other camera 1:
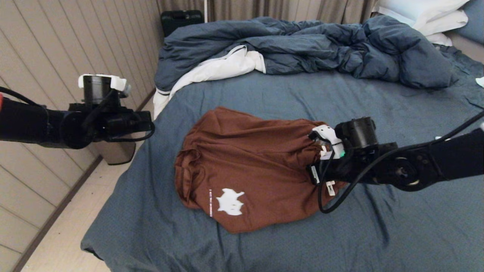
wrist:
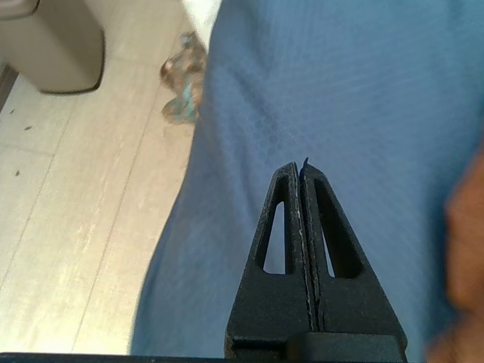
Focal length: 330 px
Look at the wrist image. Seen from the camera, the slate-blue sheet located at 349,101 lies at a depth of 205 mm.
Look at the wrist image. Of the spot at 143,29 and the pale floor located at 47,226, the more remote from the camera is the spot at 143,29.
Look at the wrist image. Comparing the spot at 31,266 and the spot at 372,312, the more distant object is the spot at 31,266.
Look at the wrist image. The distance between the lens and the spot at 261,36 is 205 mm.
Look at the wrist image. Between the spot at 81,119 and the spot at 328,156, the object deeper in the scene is the spot at 81,119.
